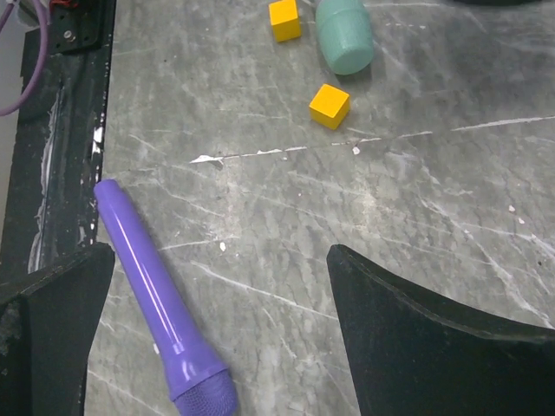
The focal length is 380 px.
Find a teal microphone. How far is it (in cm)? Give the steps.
Location: (342, 19)
Opposite edges: (318, 39), (371, 34)
Apparent size = √((371 − 318)² + (39 − 34)²) = 53 px
True size ≈ 4.2 cm
Depth = focal length × true size ÷ apparent size = 380 × 4.2 ÷ 53 = 30.1 cm
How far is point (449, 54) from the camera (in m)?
0.32
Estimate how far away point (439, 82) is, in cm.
31.6
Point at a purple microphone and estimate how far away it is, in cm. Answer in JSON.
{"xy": [202, 393], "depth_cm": 26.9}
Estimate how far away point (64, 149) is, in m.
0.42
